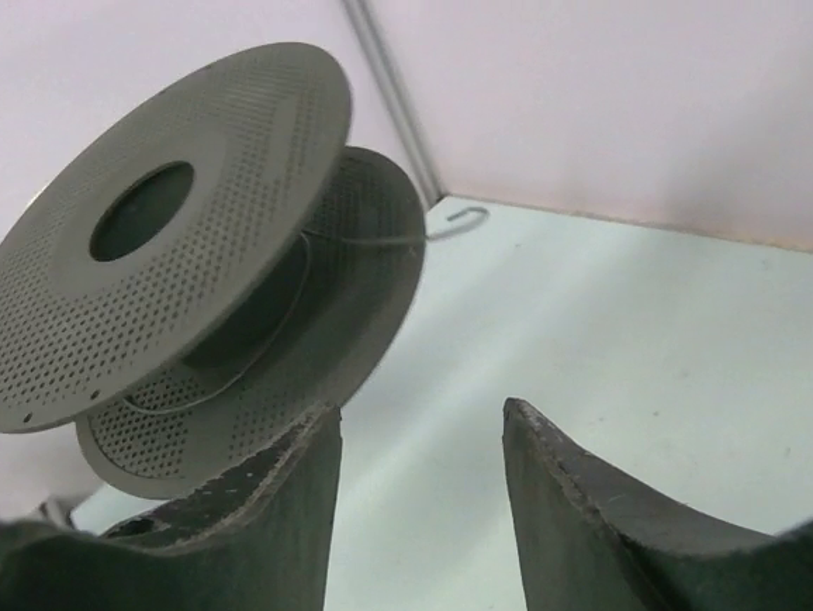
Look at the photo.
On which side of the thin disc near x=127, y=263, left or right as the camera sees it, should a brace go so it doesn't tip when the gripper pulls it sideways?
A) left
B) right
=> B
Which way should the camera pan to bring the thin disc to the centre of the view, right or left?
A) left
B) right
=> A
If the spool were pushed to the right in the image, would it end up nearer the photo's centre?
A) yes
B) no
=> A
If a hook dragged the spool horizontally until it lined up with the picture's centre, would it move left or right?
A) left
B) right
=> B
